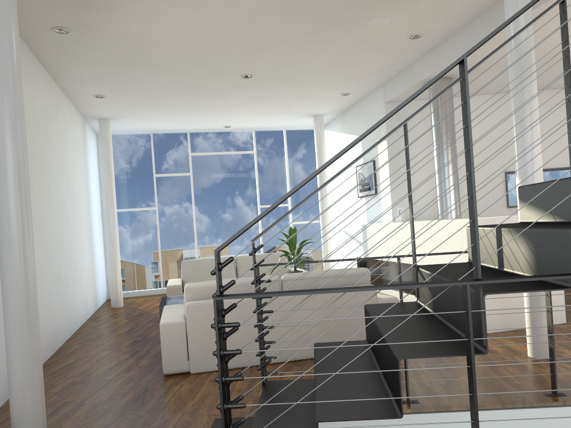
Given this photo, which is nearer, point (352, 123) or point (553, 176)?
point (553, 176)

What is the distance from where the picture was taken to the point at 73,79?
4658 millimetres

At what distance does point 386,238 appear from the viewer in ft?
16.6

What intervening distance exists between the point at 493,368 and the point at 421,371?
403 millimetres

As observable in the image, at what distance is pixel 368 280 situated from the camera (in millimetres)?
3429

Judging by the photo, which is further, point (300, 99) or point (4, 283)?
point (300, 99)

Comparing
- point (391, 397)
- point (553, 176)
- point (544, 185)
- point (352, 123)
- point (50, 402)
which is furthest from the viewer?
point (352, 123)

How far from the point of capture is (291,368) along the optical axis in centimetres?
309

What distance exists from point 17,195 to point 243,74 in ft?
9.91

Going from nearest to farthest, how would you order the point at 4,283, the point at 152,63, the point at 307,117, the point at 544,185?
1. the point at 544,185
2. the point at 4,283
3. the point at 152,63
4. the point at 307,117

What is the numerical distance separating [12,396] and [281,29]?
3030mm

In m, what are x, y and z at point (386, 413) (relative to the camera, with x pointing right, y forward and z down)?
(0.29, 1.42, 0.54)

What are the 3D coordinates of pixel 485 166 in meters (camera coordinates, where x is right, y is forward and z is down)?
(2.25, 5.54, -0.67)

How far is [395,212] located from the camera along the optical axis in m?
5.60

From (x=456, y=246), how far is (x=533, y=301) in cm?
95

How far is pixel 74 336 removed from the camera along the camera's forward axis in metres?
4.56

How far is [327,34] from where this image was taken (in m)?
3.98

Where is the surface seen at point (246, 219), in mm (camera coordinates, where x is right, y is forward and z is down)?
(-605, 7721, -119)

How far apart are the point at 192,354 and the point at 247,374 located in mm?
377

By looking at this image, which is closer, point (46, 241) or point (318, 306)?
point (318, 306)

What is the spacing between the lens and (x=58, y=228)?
4398 mm

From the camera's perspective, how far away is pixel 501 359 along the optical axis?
2.96 meters

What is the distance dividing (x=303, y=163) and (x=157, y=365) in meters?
5.13
